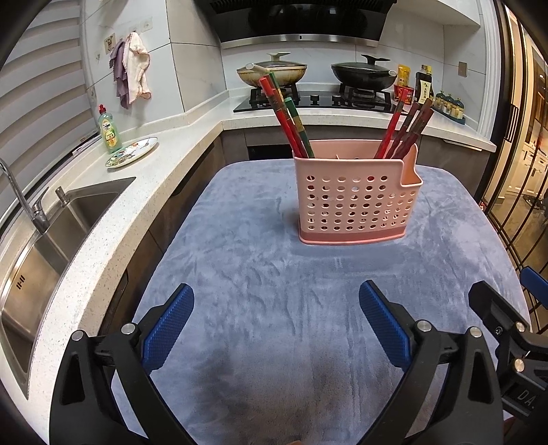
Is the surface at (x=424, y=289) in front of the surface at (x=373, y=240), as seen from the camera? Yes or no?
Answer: Yes
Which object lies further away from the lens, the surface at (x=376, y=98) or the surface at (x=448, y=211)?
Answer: surface at (x=376, y=98)
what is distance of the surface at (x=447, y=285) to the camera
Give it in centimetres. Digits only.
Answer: 22.5
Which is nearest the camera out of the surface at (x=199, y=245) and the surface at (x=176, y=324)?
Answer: surface at (x=176, y=324)
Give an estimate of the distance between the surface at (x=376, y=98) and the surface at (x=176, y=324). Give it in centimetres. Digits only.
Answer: 110.5
